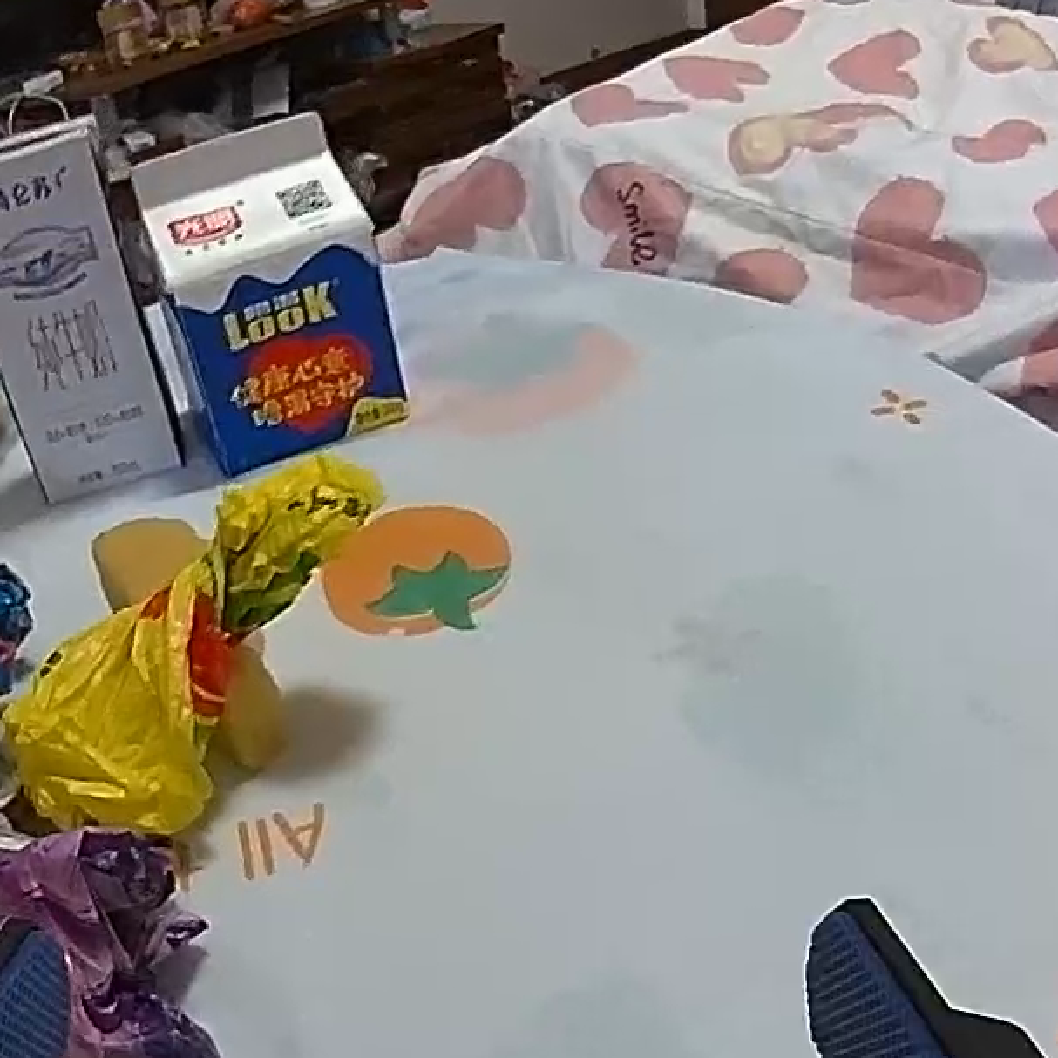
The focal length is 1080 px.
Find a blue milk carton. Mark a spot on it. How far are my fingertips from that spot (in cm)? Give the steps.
Where the fingertips would meet: at (432, 933), depth ≈ 12.9 cm
Blue milk carton: at (260, 236), depth ≈ 33.8 cm
Ahead = object depth - fingertip depth = 33.8 - 12.9 = 20.9 cm
Right of the fingertips ≈ -5.5 cm
Down from the fingertips ≈ -16.9 cm
Distance = √(ahead² + right² + down²) = √(20.9² + (-5.5)² + (-16.9)²) = 27.4 cm
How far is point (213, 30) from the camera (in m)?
1.852
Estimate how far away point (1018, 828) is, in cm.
20.0
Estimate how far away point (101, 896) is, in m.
0.189
